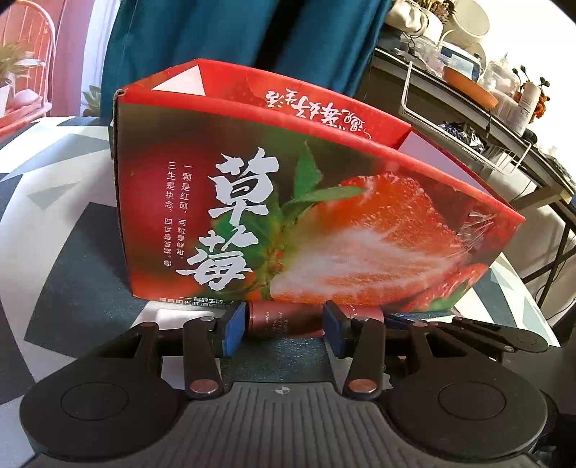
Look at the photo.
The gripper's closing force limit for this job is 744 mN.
For the log: distance between the spot at pixel 446,40 and the maroon tube located at 284,321? Answer in cm. Return JSON.
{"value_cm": 109.5}
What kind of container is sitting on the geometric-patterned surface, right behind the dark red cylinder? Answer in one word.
Box
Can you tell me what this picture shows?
A black gripper holds a dark red cylindrical object in front of an open red box with strawberry artwork and white Chinese characters, on a surface with a geometric pattern.
What's the depth to the maroon tube located at 284,321? Answer in cm. Return JSON.
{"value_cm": 15.7}
Compare the depth of the spot at pixel 363,162 and the strawberry box located at 324,223. Which is farther? Return JSON.
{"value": "strawberry box located at 324,223"}
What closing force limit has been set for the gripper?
The gripper's closing force limit is 744 mN.
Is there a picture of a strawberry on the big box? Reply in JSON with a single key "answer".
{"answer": "yes"}
